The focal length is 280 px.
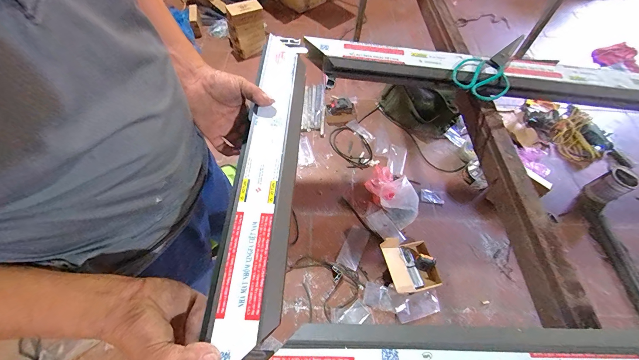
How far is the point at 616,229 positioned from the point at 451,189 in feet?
2.623

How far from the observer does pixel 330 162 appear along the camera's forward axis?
1486mm

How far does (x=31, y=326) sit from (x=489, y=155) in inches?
26.07

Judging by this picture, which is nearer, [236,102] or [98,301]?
[98,301]

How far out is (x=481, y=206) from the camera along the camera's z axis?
137.0 cm

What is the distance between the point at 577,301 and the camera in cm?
36.4

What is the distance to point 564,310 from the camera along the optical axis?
37.0 cm

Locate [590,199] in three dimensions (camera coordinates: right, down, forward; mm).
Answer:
(1448, 102, 1496)

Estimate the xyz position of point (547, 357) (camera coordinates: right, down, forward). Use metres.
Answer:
(0.238, 0.185, 0.291)

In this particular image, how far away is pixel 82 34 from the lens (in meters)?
0.206

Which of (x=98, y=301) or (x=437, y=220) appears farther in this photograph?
(x=437, y=220)

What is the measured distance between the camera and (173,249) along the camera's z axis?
0.474 meters

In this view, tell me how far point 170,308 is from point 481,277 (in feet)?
4.293

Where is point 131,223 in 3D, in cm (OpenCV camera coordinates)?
(-23.1, 5.3, 34.3)

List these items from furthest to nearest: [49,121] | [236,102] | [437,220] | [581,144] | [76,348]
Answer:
1. [581,144]
2. [437,220]
3. [76,348]
4. [236,102]
5. [49,121]

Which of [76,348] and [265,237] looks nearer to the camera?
[265,237]

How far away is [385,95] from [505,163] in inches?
49.24

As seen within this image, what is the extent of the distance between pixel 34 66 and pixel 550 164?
6.874 feet

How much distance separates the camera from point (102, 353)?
39.43 inches

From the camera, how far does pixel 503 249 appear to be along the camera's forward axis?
4.192ft

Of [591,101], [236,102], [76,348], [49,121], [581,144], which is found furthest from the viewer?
[581,144]

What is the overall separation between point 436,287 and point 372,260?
0.967 feet

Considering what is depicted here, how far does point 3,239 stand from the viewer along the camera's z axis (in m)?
0.250
